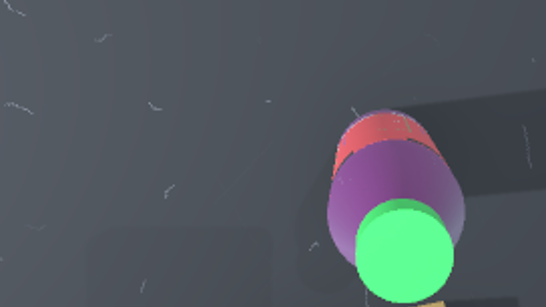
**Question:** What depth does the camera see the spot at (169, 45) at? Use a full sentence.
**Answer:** The spot at (169, 45) has a depth from the camera of 36.3 cm.

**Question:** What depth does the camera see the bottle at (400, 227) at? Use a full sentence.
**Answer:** The bottle at (400, 227) has a depth from the camera of 20.4 cm.

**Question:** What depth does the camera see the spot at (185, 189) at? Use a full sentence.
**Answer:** The spot at (185, 189) has a depth from the camera of 37.7 cm.

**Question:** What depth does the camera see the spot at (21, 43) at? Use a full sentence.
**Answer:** The spot at (21, 43) has a depth from the camera of 37.3 cm.

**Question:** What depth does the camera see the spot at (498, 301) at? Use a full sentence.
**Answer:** The spot at (498, 301) has a depth from the camera of 36.7 cm.

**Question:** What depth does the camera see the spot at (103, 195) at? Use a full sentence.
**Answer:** The spot at (103, 195) has a depth from the camera of 38.3 cm.

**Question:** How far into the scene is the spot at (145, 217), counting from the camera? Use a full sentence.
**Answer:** Relative to the camera, the spot at (145, 217) sits at a depth of 38.2 cm.

